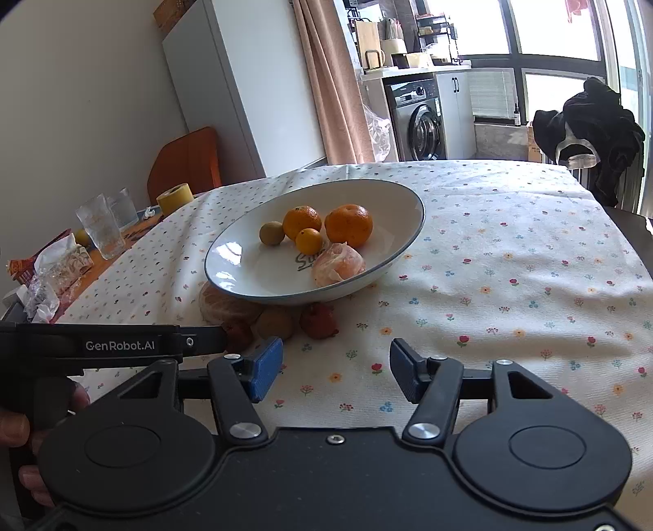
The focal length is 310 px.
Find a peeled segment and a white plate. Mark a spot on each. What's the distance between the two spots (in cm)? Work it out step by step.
Peeled segment: pixel (341, 262), depth ≈ 20.8 cm
White plate: pixel (255, 271), depth ≈ 29.1 cm
Difference in the image plane ≈ 8.3 cm
Depth difference = 29.1 - 20.8 = 8.3 cm
Straight-line distance = √(difference in the image plane² + depth difference²) = √(8.3² + 8.3²) = 11.7 cm
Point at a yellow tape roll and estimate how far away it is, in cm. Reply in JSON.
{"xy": [178, 196], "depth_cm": 57.5}
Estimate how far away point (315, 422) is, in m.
0.154
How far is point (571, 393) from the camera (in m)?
0.120
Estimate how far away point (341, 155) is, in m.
1.281
